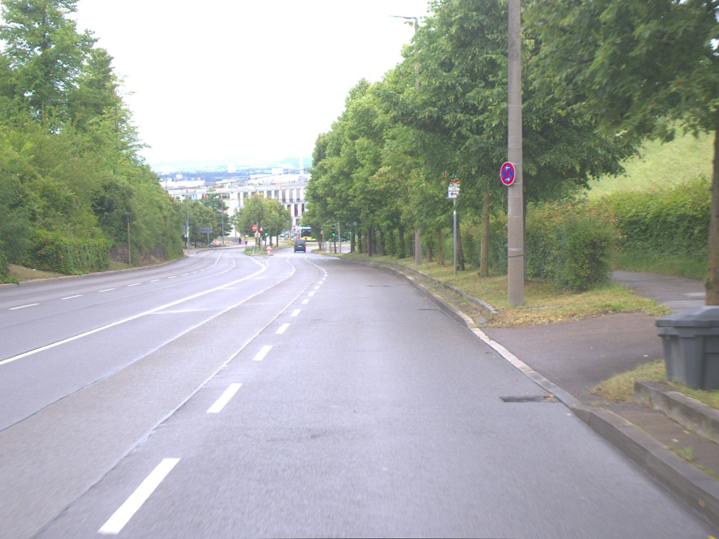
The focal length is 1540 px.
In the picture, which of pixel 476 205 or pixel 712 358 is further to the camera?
pixel 476 205

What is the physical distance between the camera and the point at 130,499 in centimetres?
917

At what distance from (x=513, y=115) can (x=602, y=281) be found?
401cm

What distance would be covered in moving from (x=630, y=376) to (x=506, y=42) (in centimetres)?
1744

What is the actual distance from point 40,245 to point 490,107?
1024 inches

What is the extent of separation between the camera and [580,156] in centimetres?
3125

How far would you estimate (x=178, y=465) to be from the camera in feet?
35.0

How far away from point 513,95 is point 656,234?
11.6m

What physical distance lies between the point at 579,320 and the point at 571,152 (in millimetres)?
6822

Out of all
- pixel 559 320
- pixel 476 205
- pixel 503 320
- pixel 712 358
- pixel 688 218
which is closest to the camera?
pixel 712 358

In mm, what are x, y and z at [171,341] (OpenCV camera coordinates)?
(-2909, 1101, 23898)

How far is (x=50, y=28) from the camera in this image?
76.2 meters

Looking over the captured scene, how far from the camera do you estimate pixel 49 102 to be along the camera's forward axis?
77.2m

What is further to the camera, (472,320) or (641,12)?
(472,320)

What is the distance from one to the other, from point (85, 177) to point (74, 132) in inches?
86.4

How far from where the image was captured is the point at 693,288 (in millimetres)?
29754

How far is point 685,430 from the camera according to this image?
36.9ft

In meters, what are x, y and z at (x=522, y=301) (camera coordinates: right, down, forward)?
(3.27, 0.63, 30.80)

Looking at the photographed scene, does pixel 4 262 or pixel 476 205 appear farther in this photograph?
pixel 4 262

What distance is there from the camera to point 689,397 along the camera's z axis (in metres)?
12.0

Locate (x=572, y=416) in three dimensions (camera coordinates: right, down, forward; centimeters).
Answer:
(188, 129, 1356)

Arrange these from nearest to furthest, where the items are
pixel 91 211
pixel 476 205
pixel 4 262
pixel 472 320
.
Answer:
1. pixel 472 320
2. pixel 476 205
3. pixel 4 262
4. pixel 91 211

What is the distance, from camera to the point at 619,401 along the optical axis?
14.5 metres
